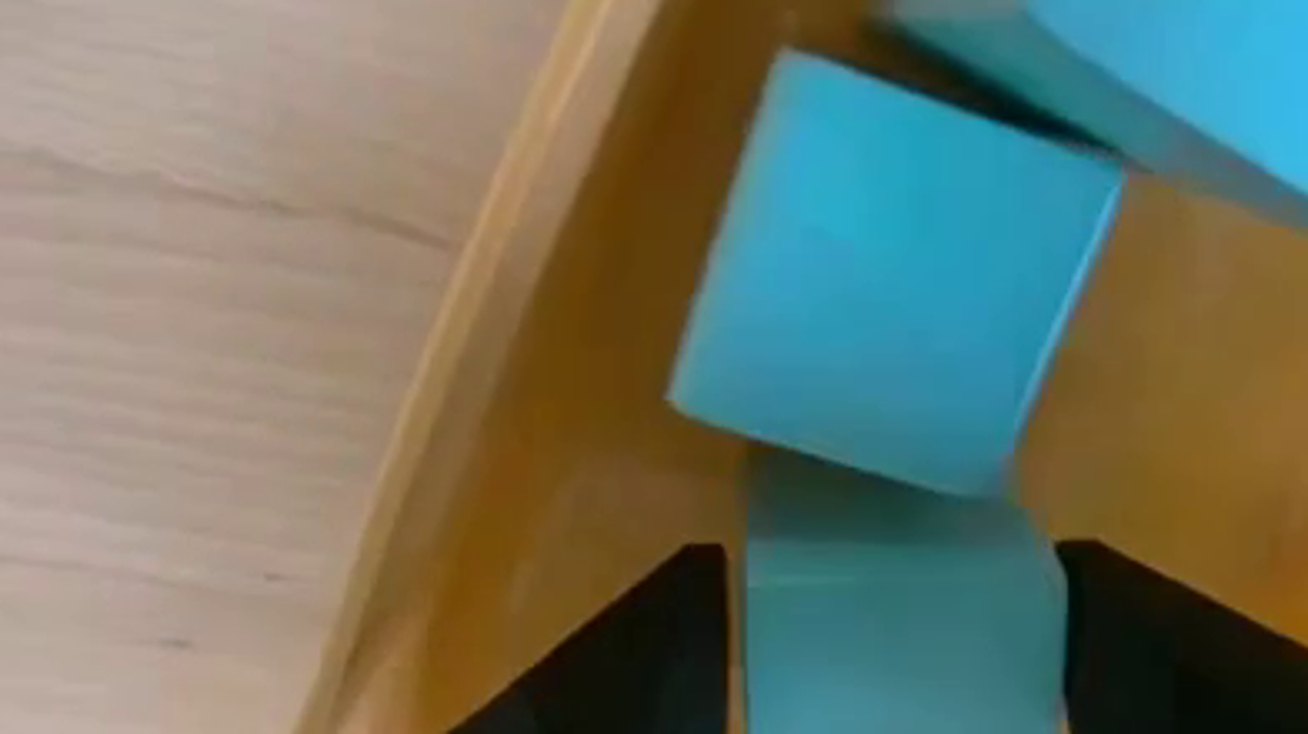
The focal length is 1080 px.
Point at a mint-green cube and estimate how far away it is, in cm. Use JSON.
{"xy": [895, 715], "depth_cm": 9.7}
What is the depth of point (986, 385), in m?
0.096
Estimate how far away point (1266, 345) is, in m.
0.130
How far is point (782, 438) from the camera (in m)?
0.096
